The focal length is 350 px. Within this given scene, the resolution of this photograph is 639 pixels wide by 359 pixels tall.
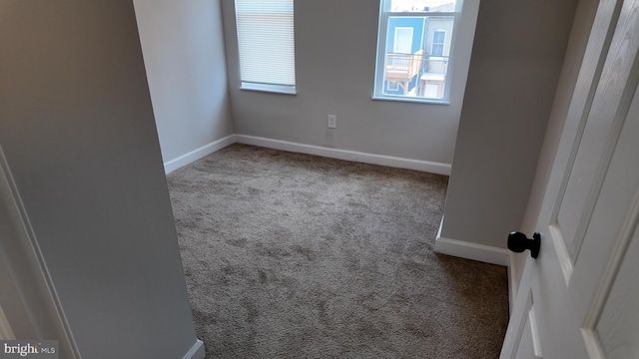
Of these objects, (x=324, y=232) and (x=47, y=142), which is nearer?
(x=47, y=142)

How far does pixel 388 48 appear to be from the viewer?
333cm

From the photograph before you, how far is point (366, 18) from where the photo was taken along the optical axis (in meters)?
3.26

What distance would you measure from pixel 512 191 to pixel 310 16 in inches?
101

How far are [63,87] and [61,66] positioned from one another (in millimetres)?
49

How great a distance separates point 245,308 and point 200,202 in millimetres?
1345

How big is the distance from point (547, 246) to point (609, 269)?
1.06 feet

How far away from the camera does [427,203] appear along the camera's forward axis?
2.91 meters

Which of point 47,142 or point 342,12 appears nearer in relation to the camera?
point 47,142

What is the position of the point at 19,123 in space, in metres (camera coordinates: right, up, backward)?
(-0.66, 0.12, -0.77)

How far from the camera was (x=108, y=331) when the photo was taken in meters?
1.09

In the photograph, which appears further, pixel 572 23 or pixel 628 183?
pixel 572 23

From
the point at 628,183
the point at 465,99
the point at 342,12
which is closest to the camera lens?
the point at 628,183

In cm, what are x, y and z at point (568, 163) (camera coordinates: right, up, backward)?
(53, 3, -74)

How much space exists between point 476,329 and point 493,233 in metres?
0.65

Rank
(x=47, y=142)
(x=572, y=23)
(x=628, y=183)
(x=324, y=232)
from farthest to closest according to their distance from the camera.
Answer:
(x=324, y=232) > (x=572, y=23) > (x=47, y=142) > (x=628, y=183)

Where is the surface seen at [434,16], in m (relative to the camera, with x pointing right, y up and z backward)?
(1.01, 1.43, -3.06)

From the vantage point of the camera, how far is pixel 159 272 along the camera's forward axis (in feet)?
4.19

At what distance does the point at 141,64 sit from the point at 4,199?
2.18 feet

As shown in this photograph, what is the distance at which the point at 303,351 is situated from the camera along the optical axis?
1.58m

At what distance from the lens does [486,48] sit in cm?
178

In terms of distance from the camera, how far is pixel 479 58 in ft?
5.91

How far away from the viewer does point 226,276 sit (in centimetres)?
206
